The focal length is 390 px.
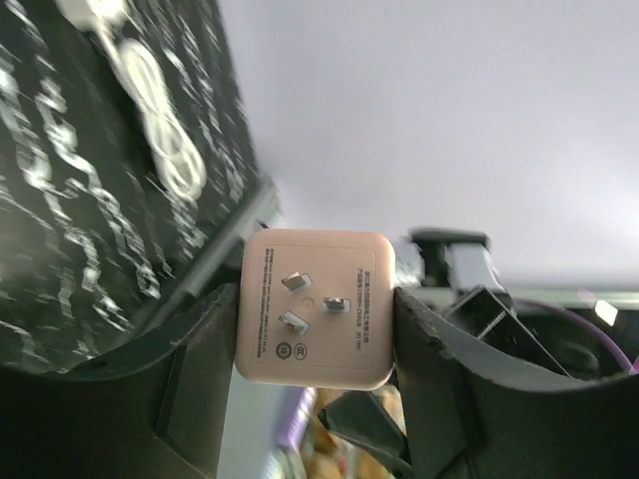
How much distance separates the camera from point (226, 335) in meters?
0.118

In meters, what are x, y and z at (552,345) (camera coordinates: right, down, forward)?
(0.208, 0.092, 0.346)

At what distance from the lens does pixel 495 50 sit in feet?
2.040

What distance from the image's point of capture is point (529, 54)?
0.615 m

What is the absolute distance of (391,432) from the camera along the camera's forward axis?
0.269m

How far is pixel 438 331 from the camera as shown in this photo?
0.097m

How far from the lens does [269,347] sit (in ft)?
0.443

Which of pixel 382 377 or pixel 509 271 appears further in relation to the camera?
pixel 509 271

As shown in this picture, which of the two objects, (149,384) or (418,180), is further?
(418,180)

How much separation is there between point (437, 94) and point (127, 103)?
49.9 centimetres

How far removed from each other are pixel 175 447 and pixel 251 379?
59 mm

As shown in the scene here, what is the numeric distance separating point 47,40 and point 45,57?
16mm

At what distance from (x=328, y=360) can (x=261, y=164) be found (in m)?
0.702

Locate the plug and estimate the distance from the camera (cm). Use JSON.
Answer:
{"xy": [316, 307], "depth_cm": 13.8}

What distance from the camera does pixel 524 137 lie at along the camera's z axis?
68.9 centimetres

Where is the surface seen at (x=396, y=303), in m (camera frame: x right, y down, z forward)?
(0.025, 0.020, 0.129)

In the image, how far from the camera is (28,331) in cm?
31.1

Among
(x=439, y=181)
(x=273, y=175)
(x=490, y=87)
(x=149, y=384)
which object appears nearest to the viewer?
(x=149, y=384)
